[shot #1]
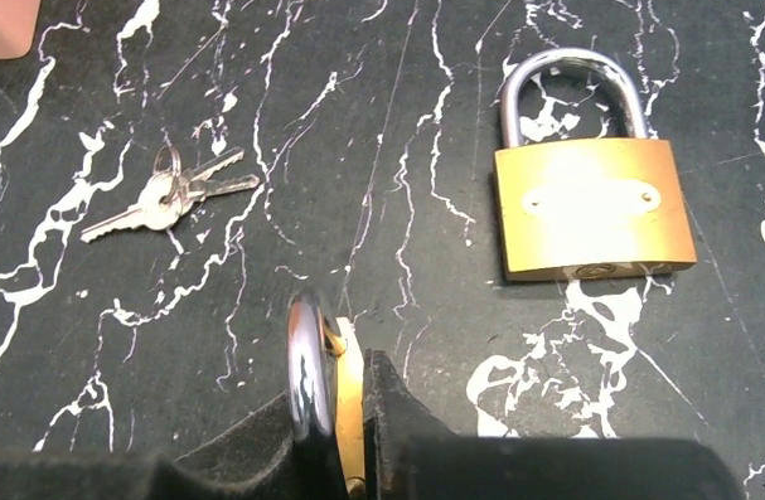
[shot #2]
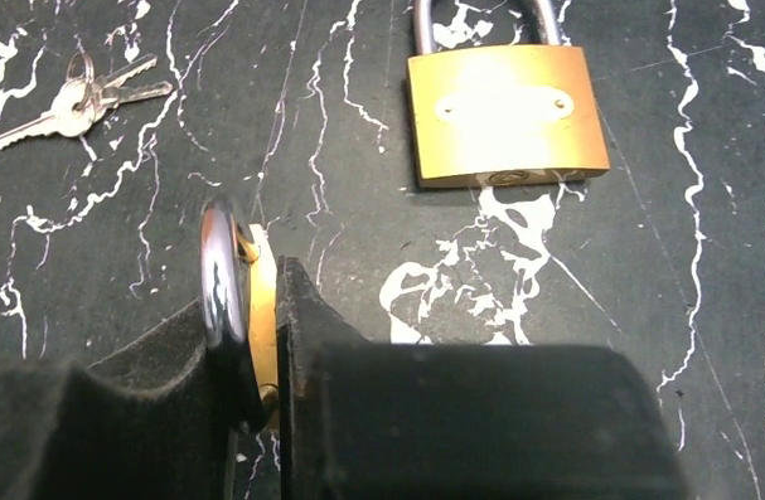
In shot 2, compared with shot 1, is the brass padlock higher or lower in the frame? Higher.
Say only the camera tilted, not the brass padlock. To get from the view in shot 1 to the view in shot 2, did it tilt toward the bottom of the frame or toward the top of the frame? Toward the bottom of the frame.
